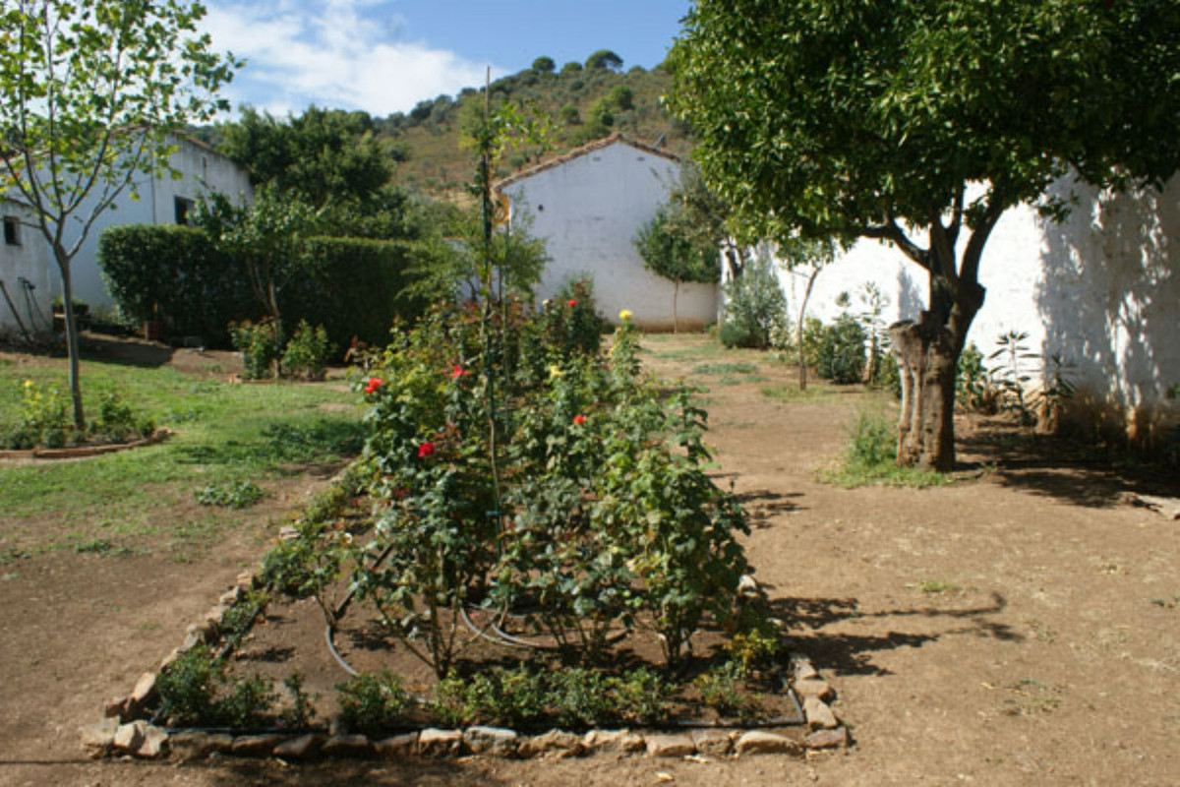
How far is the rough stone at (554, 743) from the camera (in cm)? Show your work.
Endpoints: (519, 745), (582, 742)
Actual size ≈ 23.4 cm
Size in the image = √((582 - 519)² + (745 - 742)²) = 63 px
Focal length ≈ 840 px
Depth = focal length · actual size / size in the image = 840 · 23.4 / 63 = 312.0 cm
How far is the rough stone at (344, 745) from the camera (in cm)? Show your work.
Endpoints: (322, 745), (371, 745)
Actual size ≈ 18.4 cm
Size in the image = 371 - 322 = 49 px
Depth = focal length · actual size / size in the image = 840 · 18.4 / 49 = 315.4 cm
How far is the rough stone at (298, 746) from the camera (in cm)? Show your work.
Endpoints: (272, 753), (323, 741)
Actual size ≈ 19.5 cm
Size in the image = √((323 - 272)² + (753 - 741)²) = 52 px
Depth = focal length · actual size / size in the image = 840 · 19.5 / 52 = 315.0 cm
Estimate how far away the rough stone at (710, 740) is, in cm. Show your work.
Endpoints: (691, 739), (733, 739)
Actual size ≈ 15.6 cm
Size in the image = 733 - 691 = 42 px
Depth = focal length · actual size / size in the image = 840 · 15.6 / 42 = 312.0 cm
